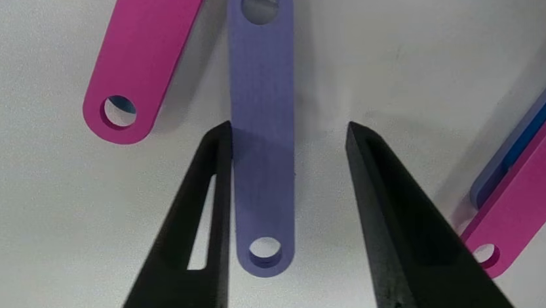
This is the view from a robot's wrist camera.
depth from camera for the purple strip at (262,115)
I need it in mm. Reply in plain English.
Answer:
The purple strip at (262,115) has a depth from the camera of 118 millimeters.
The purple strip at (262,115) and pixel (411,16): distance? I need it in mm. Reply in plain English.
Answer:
The straight-line distance between the purple strip at (262,115) and pixel (411,16) is 52 millimeters.
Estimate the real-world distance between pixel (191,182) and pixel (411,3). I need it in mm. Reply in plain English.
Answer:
Straight-line distance, pixel (191,182) to pixel (411,3): 80 millimeters.
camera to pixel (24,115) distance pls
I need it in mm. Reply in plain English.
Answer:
The camera sees pixel (24,115) at a depth of 122 millimeters.
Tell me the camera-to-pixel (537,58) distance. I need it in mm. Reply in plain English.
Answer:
Pixel (537,58) sits 131 millimeters from the camera.
